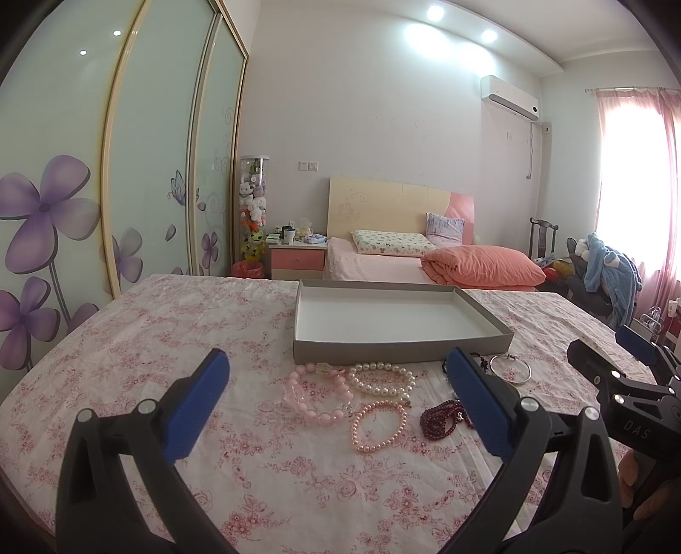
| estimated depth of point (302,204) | 2.3 meters |
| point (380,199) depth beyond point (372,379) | 2.0 meters |
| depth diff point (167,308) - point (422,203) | -1.9 meters |
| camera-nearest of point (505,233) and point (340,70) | point (340,70) |
